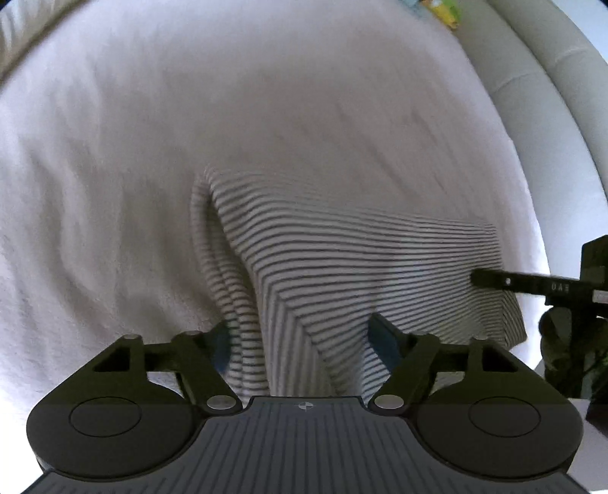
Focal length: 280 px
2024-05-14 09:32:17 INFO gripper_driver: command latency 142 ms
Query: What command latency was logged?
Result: 142 ms
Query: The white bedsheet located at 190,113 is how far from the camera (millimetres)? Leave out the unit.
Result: 169
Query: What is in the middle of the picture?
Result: It is a piece of striped cloth, possibly a garment.
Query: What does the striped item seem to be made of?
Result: Soft knitted fabric
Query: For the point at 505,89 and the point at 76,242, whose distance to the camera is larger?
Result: point at 505,89
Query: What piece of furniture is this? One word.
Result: Bed
